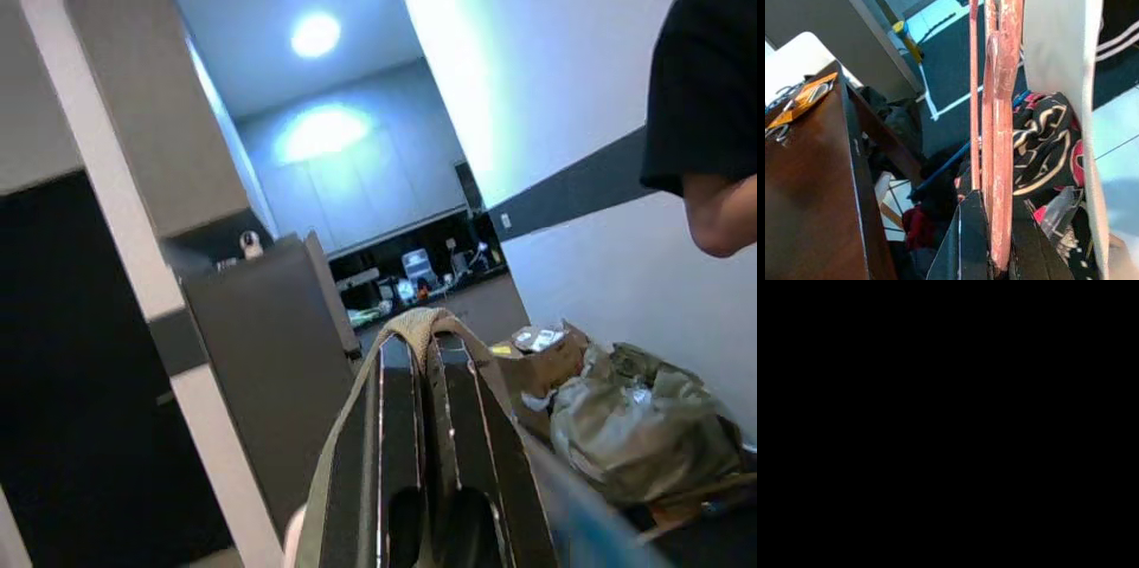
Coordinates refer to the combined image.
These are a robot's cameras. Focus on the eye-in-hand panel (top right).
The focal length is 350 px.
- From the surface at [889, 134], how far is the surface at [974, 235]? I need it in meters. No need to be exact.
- 0.79 meters
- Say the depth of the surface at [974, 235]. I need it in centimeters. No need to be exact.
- 8 centimeters
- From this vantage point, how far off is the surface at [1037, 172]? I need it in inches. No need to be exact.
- 14 inches
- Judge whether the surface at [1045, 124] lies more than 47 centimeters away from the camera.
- nope
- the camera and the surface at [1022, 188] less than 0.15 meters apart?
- nope
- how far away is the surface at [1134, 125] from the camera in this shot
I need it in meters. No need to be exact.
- 1.09 meters
